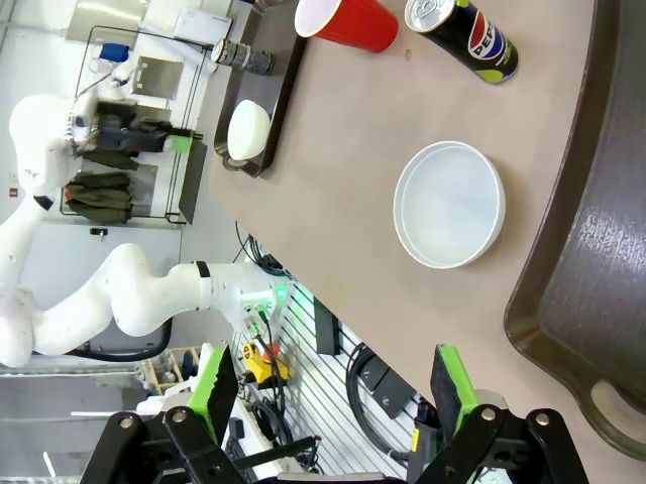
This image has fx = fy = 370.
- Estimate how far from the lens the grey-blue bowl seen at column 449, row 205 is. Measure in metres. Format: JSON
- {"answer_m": 0.350}
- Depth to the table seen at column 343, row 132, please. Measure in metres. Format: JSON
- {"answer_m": 0.489}
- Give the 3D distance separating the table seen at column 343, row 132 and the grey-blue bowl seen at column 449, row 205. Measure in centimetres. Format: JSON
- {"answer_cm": 20.7}
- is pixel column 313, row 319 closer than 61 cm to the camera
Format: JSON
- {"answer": false}
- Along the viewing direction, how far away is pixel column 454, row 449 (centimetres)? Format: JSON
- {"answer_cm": 7.9}
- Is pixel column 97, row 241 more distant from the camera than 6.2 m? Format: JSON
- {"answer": false}
